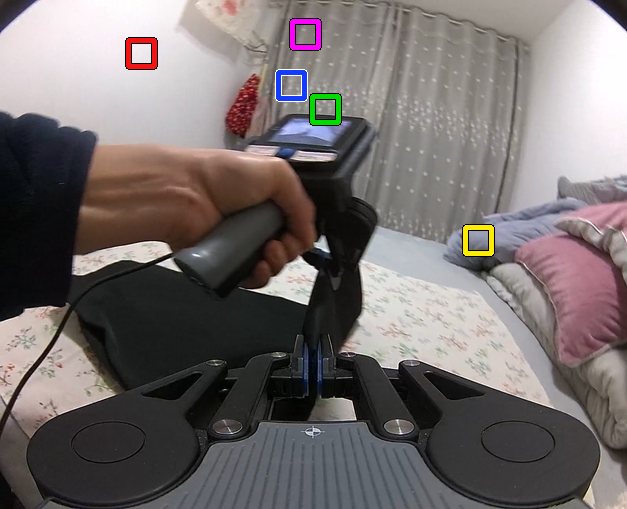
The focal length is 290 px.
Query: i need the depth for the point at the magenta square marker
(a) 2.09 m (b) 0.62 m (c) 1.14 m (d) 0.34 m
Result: (a)
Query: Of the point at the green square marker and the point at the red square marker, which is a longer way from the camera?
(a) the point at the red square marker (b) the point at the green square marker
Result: (b)
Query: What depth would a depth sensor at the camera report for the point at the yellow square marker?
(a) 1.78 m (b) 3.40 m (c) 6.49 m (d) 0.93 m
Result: (d)
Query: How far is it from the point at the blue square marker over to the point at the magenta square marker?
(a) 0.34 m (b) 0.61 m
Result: (b)
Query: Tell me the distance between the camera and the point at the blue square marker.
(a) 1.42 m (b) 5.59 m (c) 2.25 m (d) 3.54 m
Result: (c)
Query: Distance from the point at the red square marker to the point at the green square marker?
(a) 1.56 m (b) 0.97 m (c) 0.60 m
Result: (a)
